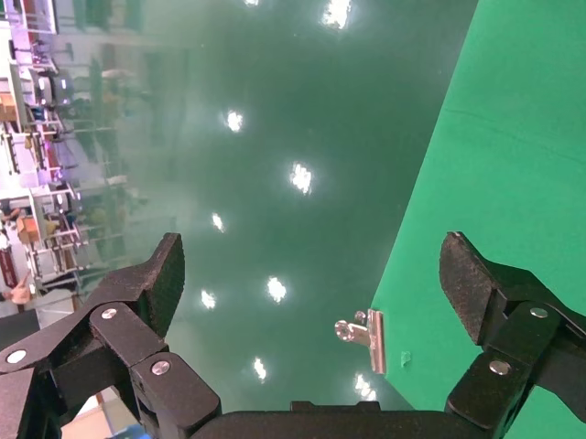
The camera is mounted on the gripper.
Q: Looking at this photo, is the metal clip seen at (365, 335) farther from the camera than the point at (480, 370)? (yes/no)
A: Yes.
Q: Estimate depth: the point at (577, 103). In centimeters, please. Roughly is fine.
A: Maybe 25 centimeters.
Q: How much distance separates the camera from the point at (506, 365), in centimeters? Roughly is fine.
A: Close to 9 centimeters.
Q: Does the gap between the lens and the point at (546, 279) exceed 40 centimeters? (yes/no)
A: No.
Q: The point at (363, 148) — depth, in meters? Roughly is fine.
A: Roughly 0.40 meters from the viewpoint.
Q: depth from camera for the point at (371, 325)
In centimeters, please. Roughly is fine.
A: 44 centimeters.
